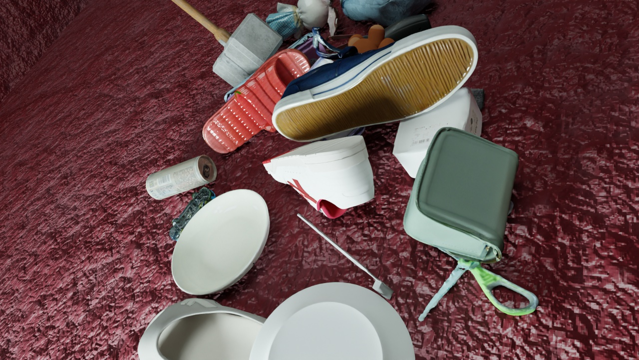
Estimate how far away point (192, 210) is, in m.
0.779
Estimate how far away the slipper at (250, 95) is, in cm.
83.3
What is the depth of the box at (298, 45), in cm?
88.0
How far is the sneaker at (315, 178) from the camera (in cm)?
65.1
